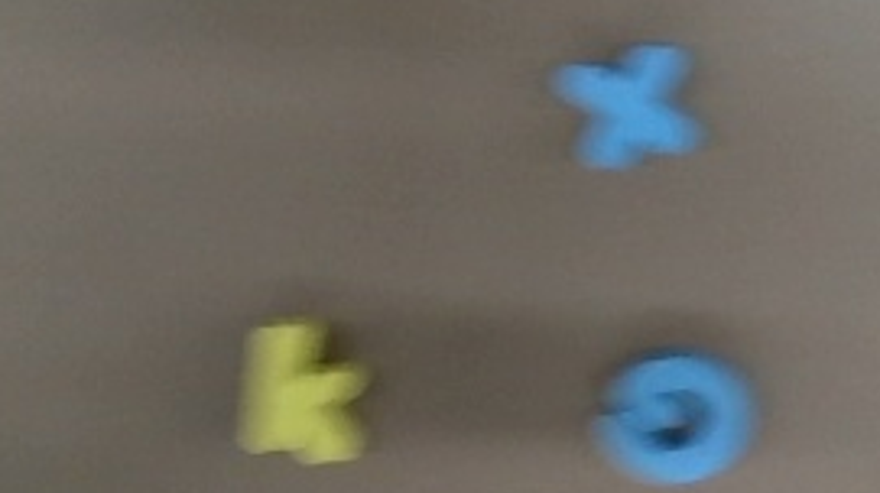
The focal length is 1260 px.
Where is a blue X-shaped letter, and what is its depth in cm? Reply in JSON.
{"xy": [628, 98], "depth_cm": 27.3}
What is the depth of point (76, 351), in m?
0.311
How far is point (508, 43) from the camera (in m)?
0.279
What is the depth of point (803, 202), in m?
0.284
